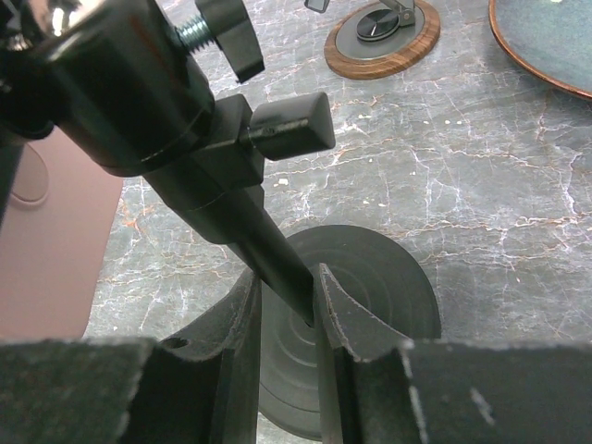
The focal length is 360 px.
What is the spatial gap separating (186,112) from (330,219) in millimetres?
154

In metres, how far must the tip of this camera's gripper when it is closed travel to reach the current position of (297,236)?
0.080

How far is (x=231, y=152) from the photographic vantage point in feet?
0.301

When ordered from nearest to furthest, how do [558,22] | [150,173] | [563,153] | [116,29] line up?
1. [116,29]
2. [150,173]
3. [563,153]
4. [558,22]

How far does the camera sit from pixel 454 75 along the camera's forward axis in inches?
9.96

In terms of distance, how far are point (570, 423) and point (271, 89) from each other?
1.054 feet

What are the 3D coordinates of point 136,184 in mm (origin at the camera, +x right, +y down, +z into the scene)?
(-140, -34, 320)

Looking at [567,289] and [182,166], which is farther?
[567,289]

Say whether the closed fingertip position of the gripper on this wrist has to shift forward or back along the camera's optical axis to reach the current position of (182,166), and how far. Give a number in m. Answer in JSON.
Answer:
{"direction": "back", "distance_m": 0.056}

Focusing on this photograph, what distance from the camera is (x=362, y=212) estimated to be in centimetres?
22.5

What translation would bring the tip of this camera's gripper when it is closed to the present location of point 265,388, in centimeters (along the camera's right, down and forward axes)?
(-1.4, 6.7, 4.2)

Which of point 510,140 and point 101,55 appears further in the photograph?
point 510,140

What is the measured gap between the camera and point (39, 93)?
0.074 meters

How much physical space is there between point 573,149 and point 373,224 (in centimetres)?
11.6

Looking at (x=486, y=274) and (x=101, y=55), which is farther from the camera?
(x=486, y=274)

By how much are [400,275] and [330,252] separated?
0.140ft

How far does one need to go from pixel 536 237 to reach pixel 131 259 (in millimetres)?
265

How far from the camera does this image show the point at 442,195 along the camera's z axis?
0.212 metres

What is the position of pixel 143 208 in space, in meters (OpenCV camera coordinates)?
(-0.125, -0.012, 0.300)

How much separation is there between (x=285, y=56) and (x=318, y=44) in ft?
0.106

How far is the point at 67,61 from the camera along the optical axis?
70 mm

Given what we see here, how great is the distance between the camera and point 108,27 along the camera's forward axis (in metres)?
0.071

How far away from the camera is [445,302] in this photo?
0.599ft

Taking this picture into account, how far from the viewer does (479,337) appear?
17.0 cm

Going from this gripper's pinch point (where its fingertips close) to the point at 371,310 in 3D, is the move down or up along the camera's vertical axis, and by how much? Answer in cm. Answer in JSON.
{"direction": "down", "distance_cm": 2.4}

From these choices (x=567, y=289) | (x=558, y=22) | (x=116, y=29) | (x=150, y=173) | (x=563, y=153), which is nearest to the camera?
(x=116, y=29)

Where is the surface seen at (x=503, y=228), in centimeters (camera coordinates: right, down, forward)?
(11.1, 0.3, 19.0)
